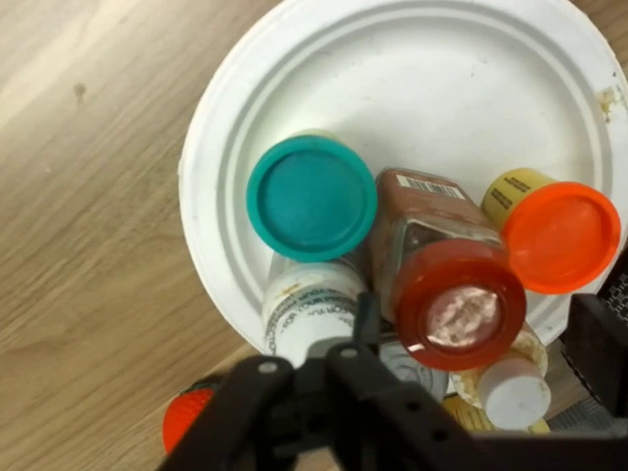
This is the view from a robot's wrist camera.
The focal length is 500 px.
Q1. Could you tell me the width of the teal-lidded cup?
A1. around 5.0 cm

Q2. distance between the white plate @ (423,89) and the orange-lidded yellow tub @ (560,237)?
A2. around 9.2 cm

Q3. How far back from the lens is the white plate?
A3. around 23.5 cm

